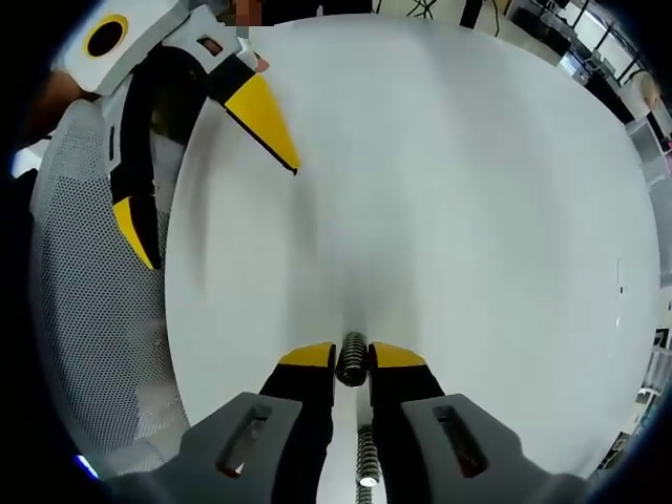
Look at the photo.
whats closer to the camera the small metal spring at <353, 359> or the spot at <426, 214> The small metal spring at <353, 359>
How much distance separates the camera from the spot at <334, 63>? 19.2 centimeters
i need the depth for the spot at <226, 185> 16.9 centimeters
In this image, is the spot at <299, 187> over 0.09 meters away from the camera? Yes
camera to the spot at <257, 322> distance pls 14.7 centimeters
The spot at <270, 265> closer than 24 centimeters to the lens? Yes
